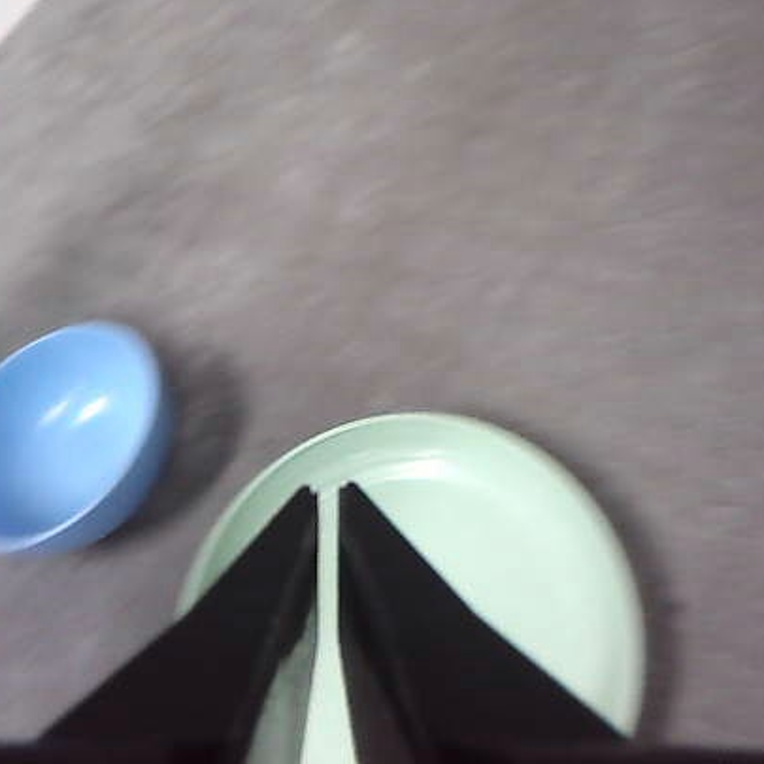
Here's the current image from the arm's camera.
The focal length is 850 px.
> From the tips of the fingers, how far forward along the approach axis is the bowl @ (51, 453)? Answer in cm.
33.8 centimetres
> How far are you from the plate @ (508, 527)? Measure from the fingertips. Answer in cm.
28.2 centimetres
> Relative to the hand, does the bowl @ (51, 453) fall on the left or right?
left
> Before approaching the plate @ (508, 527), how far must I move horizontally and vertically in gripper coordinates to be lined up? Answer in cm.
right by 8.2 centimetres, down by 15.9 centimetres
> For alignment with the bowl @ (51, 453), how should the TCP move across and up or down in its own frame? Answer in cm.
left by 16.3 centimetres, down by 19.2 centimetres
